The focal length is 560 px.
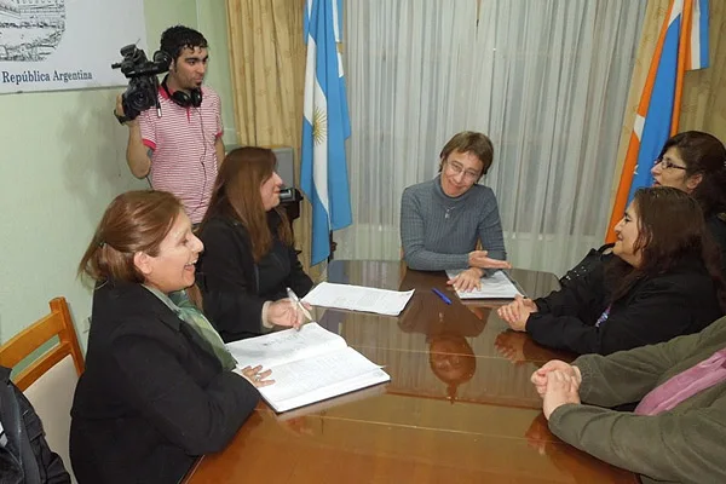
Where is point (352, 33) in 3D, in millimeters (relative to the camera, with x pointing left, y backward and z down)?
(59, -3172, -1190)

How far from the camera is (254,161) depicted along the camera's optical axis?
6.08 feet

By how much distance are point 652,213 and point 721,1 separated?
204 centimetres

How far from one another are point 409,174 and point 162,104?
147cm

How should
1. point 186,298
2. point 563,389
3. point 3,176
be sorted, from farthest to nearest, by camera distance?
point 3,176
point 186,298
point 563,389

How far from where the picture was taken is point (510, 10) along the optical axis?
300 centimetres

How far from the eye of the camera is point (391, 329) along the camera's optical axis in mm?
1560

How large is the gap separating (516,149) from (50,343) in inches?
99.6

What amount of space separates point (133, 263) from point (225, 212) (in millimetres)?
635

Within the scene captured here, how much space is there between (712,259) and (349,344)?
0.93 meters

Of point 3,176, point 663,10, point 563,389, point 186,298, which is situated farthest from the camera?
point 663,10

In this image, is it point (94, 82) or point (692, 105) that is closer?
point (94, 82)

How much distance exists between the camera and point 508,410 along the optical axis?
116 centimetres

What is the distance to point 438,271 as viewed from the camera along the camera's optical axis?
2080mm

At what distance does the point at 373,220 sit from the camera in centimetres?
349

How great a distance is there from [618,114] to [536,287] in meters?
1.62

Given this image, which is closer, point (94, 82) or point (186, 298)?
point (186, 298)

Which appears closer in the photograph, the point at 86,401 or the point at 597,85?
the point at 86,401

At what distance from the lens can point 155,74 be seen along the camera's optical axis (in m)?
2.25

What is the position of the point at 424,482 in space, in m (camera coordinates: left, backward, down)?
(-0.10, -0.95, 0.41)

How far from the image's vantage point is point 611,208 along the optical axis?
317cm

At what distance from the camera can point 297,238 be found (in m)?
3.53

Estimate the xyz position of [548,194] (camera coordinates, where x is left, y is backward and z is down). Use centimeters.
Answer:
(-108, -325, -28)
